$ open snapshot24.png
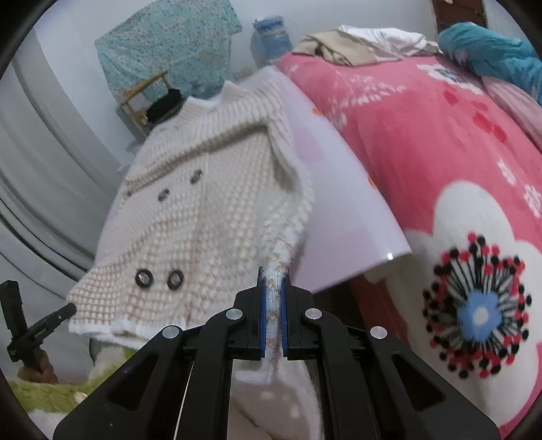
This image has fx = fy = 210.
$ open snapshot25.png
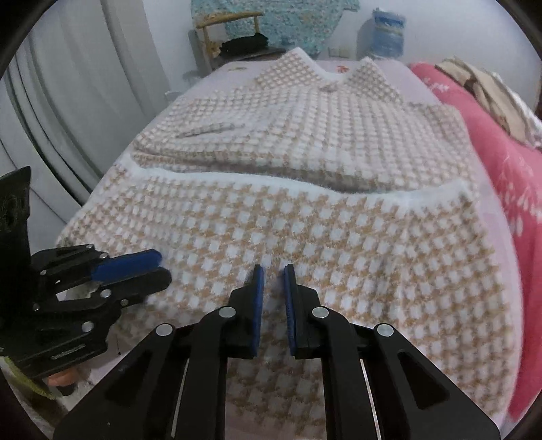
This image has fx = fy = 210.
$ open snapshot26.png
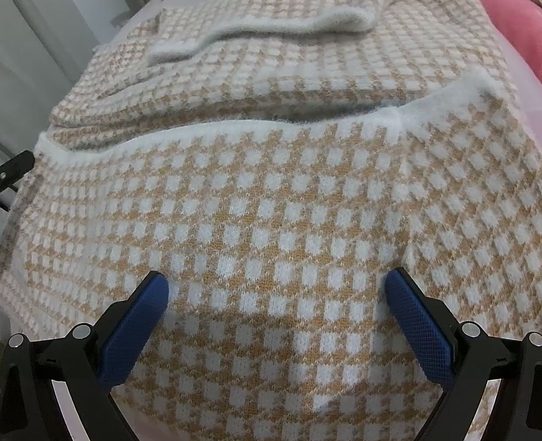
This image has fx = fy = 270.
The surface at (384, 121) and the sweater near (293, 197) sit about 6 centimetres from each other.
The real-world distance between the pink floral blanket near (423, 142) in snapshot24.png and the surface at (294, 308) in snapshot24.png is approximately 23 centimetres.
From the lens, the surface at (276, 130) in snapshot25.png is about 17 centimetres away.
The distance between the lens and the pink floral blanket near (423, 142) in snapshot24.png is 19 centimetres.
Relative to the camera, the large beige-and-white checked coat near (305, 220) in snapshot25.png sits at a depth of 12 centimetres.
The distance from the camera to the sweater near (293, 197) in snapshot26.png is 11 centimetres.
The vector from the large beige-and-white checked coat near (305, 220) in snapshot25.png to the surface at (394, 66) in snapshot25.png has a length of 57 centimetres.
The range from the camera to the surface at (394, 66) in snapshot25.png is 37 centimetres.
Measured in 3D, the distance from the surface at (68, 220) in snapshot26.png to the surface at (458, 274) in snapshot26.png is 23 centimetres.
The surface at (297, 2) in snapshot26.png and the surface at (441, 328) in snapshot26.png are 23 centimetres apart.
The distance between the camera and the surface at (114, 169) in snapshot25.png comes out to 20 centimetres.
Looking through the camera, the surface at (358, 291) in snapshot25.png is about 11 centimetres away.
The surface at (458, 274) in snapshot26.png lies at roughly 9 centimetres from the camera.
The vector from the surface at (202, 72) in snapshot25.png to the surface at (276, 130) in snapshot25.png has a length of 184 centimetres.
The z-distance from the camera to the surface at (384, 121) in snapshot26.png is 11 centimetres.
